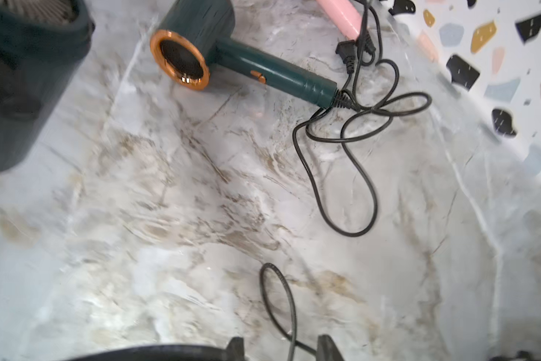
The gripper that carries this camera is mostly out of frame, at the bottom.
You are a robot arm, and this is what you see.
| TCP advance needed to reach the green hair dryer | 27.1 centimetres |
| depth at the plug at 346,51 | 37.9 centimetres |
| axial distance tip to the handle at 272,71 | 29.6 centimetres |
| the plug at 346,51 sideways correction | 9.6 centimetres to the right |
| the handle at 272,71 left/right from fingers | 1.4 centimetres to the left |
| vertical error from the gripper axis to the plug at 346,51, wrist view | 11.8 centimetres up |
